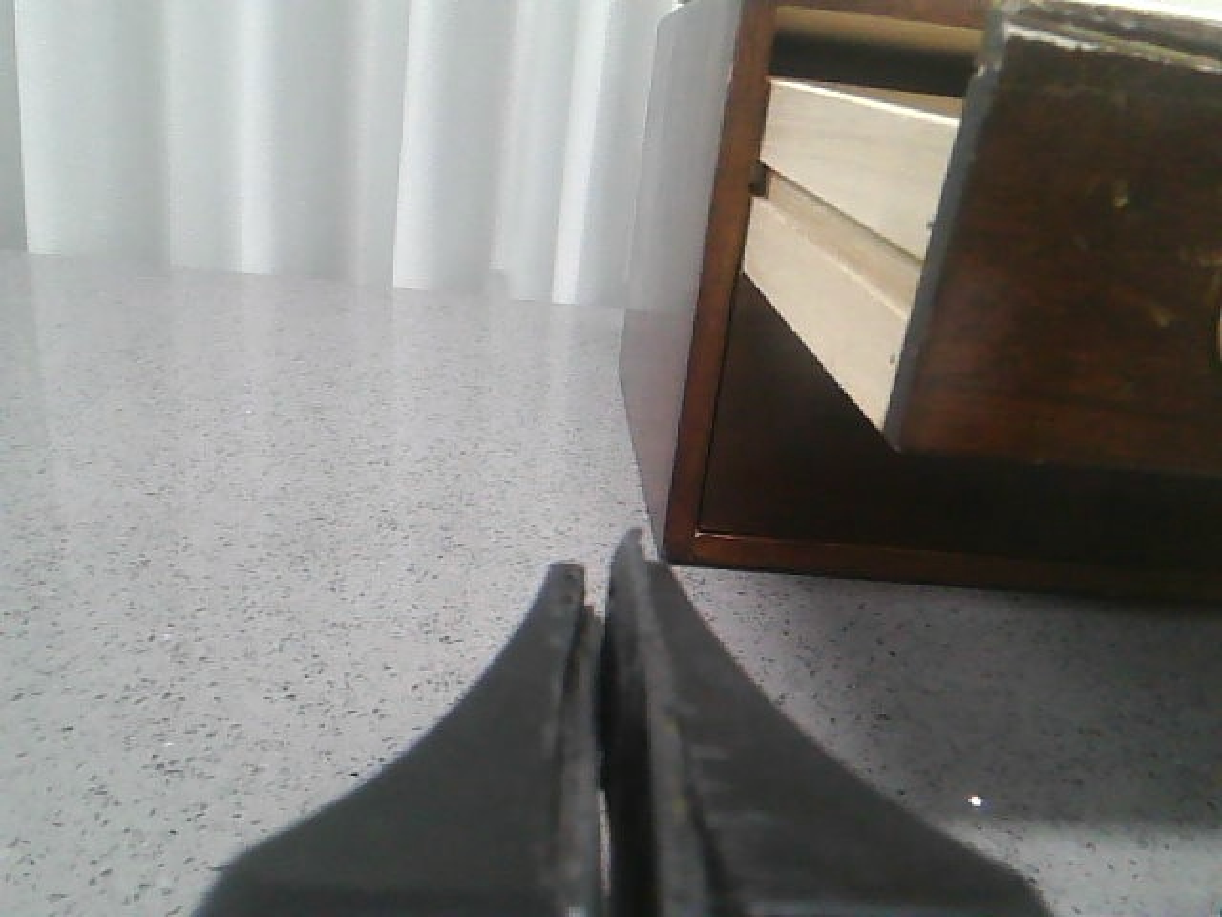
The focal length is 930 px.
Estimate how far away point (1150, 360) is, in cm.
17.8
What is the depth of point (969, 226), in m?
0.168
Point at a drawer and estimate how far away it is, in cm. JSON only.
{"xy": [995, 262], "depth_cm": 17.0}
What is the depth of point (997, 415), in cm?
18.1
